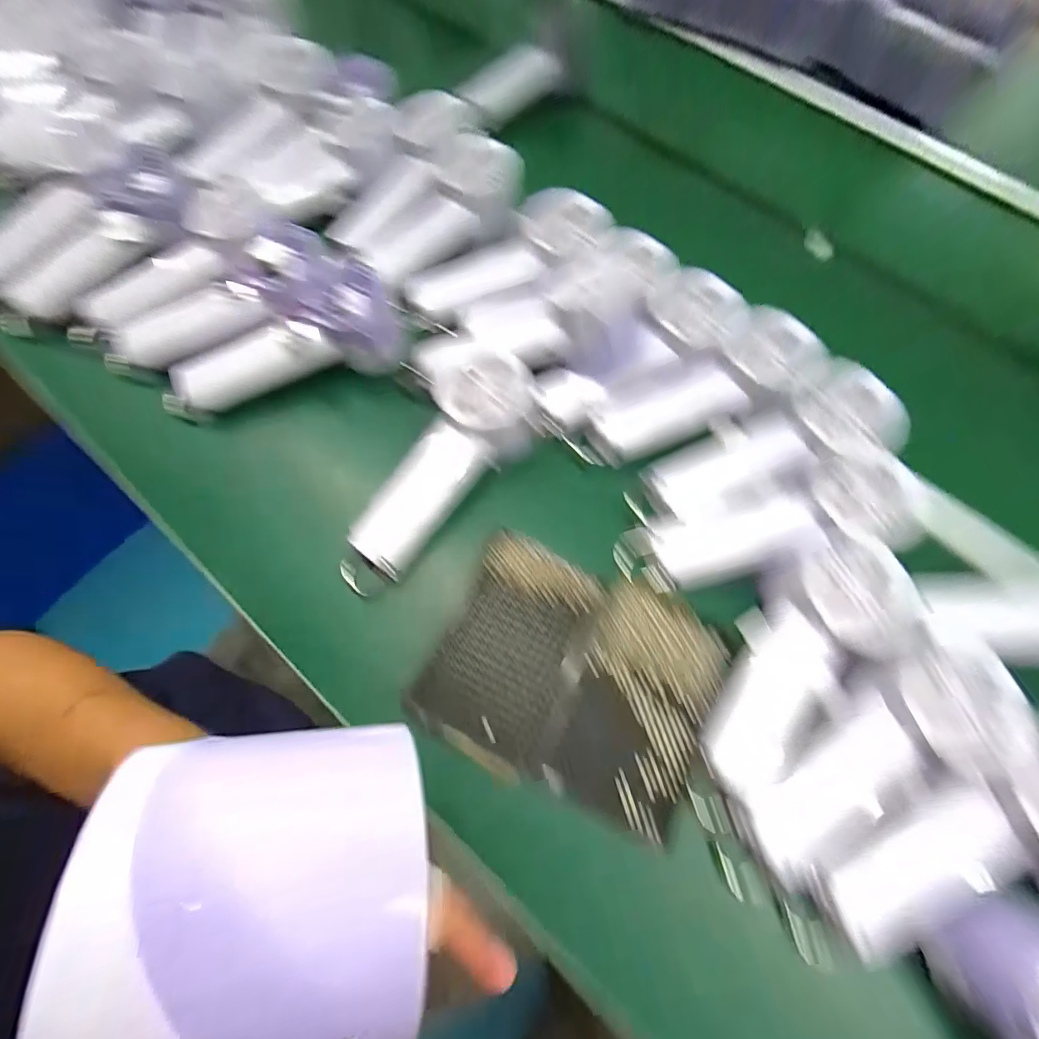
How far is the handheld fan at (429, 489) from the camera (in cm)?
34.9
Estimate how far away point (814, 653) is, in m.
0.283
